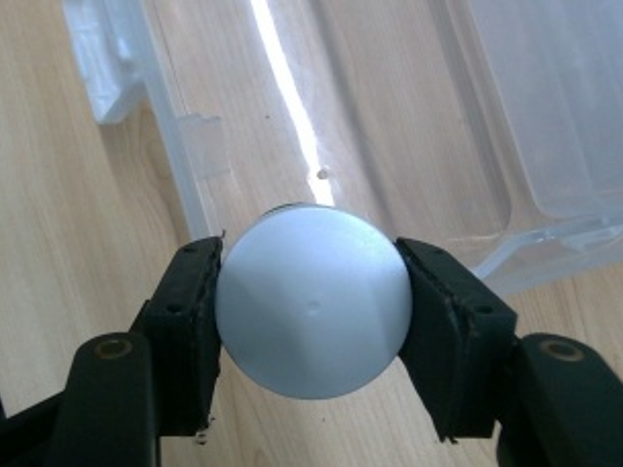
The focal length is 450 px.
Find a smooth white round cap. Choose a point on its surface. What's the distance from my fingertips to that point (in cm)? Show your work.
Where the fingertips would meet: pixel (303, 270), depth ≈ 11.2 cm
Smooth white round cap: pixel (313, 290), depth ≈ 8.6 cm
Forward = object depth − fingertip depth = 8.6 − 11.2 = -2.6 cm
Right of the fingertips ≈ 0.0 cm
Down from the fingertips ≈ 0.2 cm
Total distance = √(forward² + right² + down²) = √((-2.6)² + 0.0² + 0.2²) = 2.6 cm
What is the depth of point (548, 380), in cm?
6.0
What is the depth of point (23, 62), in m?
0.267
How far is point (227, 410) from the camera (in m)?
0.261
